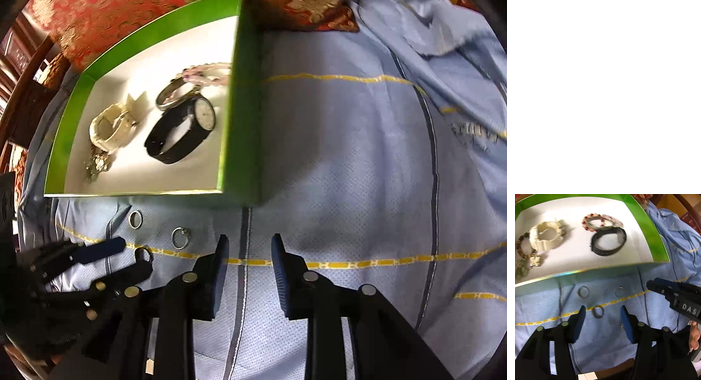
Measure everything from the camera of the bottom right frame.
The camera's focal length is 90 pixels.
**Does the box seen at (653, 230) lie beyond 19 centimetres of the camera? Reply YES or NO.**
NO.

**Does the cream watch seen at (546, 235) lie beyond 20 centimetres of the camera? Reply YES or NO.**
NO.

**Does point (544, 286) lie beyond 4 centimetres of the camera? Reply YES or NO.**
YES.

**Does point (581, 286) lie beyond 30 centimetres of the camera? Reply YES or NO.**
NO.

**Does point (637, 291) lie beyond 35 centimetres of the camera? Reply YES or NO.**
NO.

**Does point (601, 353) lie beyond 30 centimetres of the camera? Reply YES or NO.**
NO.

